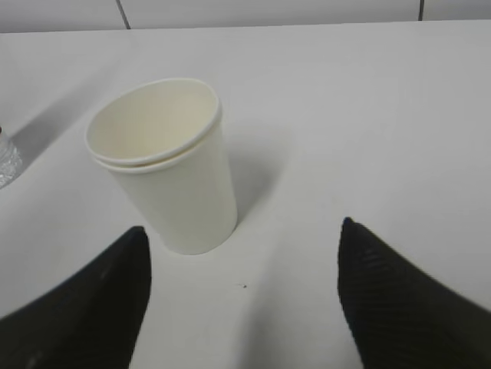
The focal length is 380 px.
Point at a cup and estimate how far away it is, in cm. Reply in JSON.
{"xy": [177, 177], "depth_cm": 19.0}
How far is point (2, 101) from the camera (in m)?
0.469
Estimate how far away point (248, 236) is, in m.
0.245
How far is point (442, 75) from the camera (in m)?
0.328
